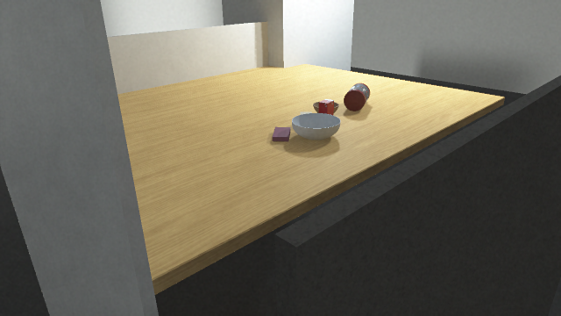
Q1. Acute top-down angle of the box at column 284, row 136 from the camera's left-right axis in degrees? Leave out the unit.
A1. 85

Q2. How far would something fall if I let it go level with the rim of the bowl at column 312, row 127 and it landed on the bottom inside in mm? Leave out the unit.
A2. 39

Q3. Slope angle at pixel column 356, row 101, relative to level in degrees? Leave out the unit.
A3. 90

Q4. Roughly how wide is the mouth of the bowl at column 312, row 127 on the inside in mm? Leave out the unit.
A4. 129

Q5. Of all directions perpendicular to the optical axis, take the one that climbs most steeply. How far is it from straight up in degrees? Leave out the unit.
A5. 24

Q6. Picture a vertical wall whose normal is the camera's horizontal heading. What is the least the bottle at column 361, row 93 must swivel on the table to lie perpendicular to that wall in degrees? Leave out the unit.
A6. 21

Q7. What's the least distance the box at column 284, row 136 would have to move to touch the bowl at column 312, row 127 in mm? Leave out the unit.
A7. 13

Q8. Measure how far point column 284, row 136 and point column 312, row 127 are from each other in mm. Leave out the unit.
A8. 113

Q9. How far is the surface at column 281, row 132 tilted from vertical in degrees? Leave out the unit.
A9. 89

